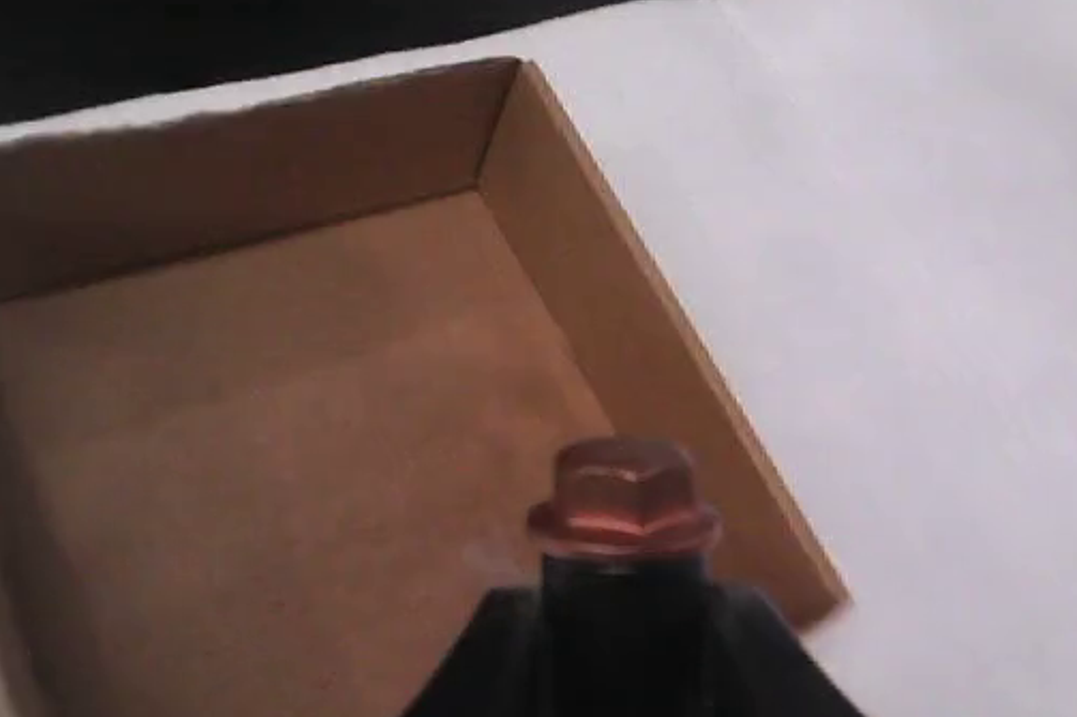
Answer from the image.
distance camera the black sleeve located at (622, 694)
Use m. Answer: ~0.103 m.
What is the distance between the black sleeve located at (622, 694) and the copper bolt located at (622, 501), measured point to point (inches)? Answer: ~0.7 in.
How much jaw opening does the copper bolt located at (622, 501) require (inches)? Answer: ~0.6 in.
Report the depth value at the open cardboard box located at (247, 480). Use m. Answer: ~0.216 m.
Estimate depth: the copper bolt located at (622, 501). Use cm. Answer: ~10.2 cm.
